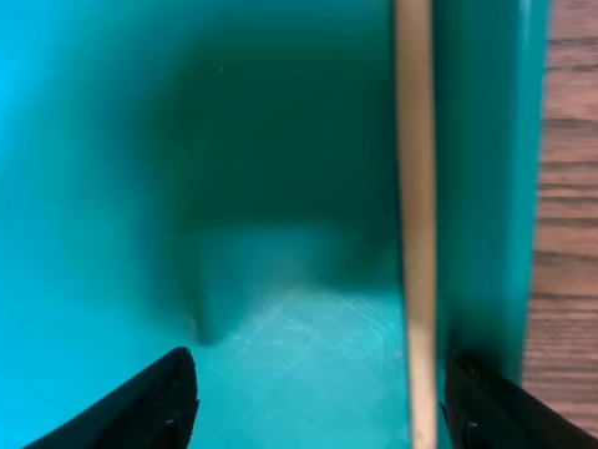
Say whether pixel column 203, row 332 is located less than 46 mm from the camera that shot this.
no
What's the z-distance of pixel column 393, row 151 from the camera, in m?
0.088 m
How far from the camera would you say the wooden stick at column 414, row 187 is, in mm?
89 mm
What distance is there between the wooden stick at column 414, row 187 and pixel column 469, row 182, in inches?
0.5 in
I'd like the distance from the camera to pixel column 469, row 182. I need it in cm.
8.8 cm
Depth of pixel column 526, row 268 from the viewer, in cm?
9.2 cm
